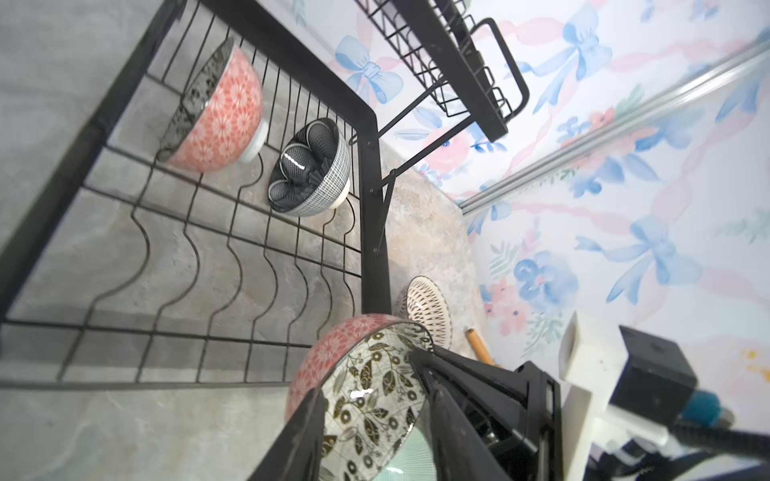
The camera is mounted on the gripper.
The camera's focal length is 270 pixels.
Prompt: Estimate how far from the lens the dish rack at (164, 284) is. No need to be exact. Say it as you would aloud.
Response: Twenty-two centimetres

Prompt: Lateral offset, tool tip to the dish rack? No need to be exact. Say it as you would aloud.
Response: Eighteen centimetres left

